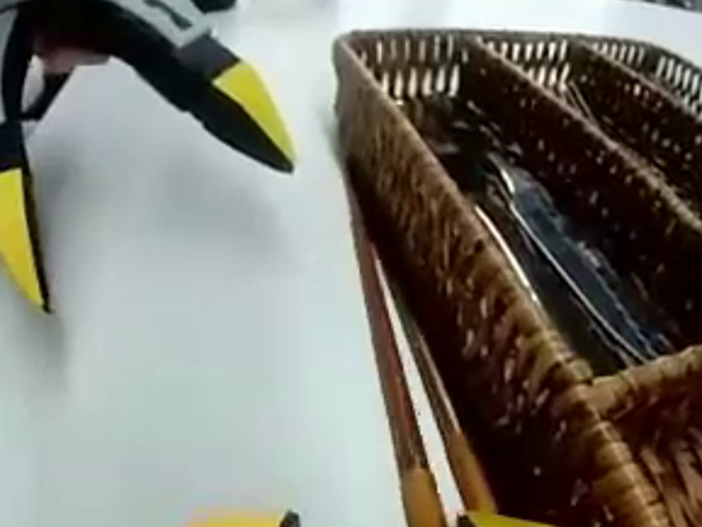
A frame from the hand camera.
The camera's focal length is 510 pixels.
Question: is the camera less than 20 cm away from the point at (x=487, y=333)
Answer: Yes

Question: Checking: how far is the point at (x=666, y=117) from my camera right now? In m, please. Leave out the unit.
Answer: 0.239

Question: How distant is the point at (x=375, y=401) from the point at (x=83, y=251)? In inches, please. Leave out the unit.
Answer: 5.9

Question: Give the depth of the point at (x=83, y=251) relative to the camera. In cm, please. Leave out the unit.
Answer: 21.2

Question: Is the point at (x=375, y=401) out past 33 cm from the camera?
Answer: No

